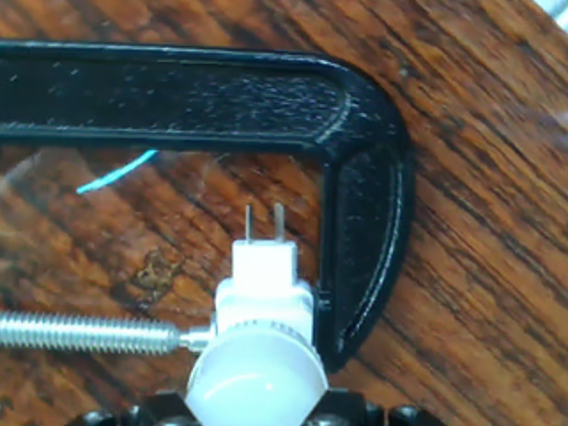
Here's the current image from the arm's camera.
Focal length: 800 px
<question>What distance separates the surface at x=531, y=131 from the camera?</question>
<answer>around 359 millimetres</answer>
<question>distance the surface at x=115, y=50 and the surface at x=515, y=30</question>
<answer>around 175 millimetres</answer>
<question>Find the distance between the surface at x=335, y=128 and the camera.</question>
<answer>around 339 millimetres</answer>
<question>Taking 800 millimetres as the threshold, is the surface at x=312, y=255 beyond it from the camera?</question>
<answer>no</answer>
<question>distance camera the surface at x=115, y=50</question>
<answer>around 334 millimetres</answer>
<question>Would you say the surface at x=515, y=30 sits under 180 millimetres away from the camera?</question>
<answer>no</answer>
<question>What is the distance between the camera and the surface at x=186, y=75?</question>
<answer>around 336 millimetres</answer>
